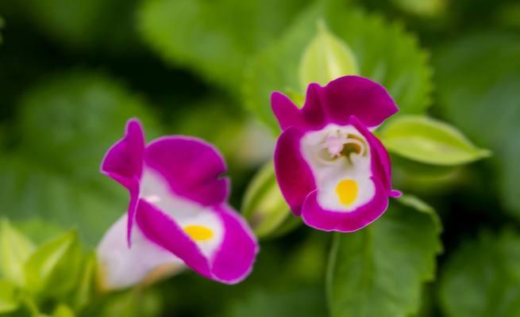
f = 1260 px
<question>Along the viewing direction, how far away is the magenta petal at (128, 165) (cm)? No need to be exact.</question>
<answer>Approximately 21 cm.</answer>
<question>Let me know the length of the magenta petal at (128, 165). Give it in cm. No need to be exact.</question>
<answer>I'd say 2 cm.</answer>
